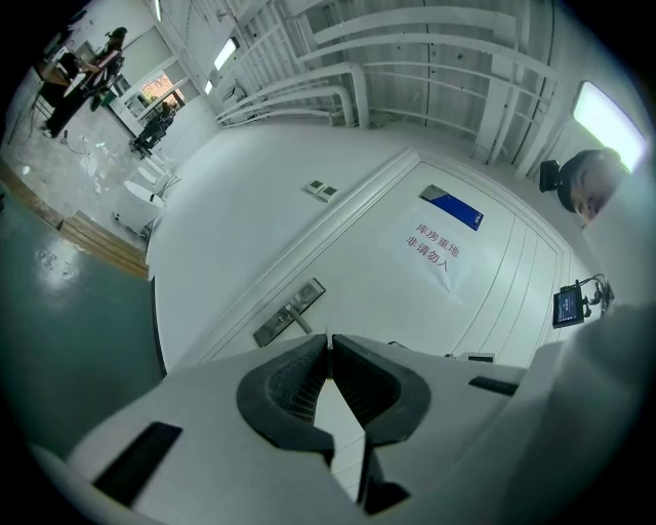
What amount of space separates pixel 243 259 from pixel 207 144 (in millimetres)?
5069

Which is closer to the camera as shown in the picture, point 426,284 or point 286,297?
point 426,284

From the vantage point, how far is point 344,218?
2.121 feet

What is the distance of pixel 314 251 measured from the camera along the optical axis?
2.044 feet

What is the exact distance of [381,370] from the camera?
0.061m

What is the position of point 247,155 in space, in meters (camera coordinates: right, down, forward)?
(-0.861, -1.155, 1.383)

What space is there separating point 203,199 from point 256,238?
1.104 metres

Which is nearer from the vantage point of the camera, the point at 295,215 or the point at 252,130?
the point at 295,215

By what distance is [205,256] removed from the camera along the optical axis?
0.823 meters

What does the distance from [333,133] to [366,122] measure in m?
0.284

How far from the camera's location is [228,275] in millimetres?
703

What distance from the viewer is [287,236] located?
698mm

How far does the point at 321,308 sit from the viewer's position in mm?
529

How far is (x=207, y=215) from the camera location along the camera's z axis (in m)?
1.045

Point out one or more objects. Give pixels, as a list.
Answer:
- key (328,332)

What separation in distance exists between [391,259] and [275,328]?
1.611 feet

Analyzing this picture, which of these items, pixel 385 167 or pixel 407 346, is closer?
pixel 407 346

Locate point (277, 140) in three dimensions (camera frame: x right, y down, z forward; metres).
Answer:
(-0.511, -1.247, 1.325)
